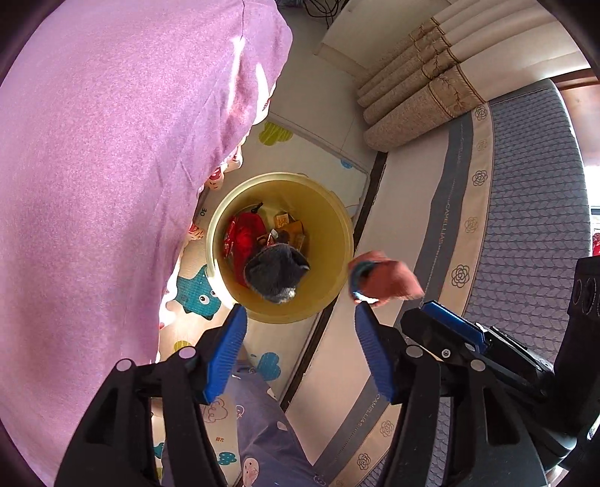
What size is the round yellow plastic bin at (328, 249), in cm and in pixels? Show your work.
Actual span ≈ 28.0 cm
Edge pixels: (279, 172), (279, 323)
Span in pixels = 323 - 172 = 151 px
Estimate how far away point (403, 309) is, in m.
0.400
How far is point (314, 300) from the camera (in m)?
0.464
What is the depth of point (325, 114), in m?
0.721
